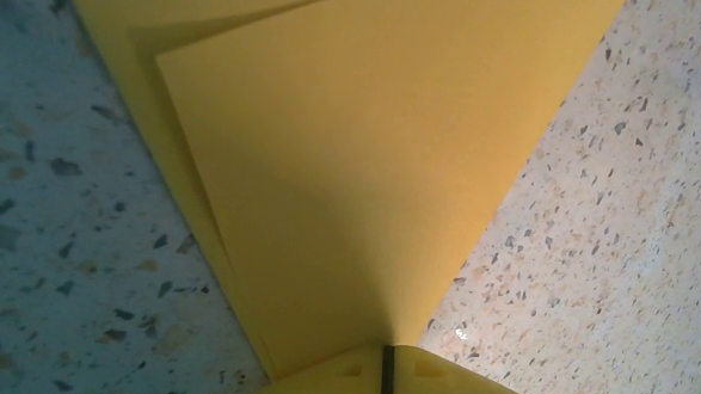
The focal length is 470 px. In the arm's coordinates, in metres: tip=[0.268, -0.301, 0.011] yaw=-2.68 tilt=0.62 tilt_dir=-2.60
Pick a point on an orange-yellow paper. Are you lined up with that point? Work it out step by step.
Orange-yellow paper: pixel (351, 140)
Going straight down, the gripper lands at: (381, 363)
Gap right in the picture: about -0.005 m
Gap up in the picture: about 0.048 m
Picture right, in the arm's axes = (cos(yaw), sin(yaw)) = (cos(-2.68), sin(-2.68)) = (-0.895, -0.445)
Picture up, in the arm's axes = (-sin(yaw), cos(yaw)) = (0.445, -0.895)
Move = gap right * picture right + gap up * picture up = -0.005 * (-0.895, -0.445) + 0.048 * (0.445, -0.895) = (0.026, -0.041) m
Goal = tip + move = (0.268, -0.301) + (0.026, -0.041) = (0.294, -0.342) m
Length of the move = sqrt(0.026^2 + (-0.041)^2) = 0.049 m
Lined up (within 0.02 m)? 0.049 >= 0.02, so no
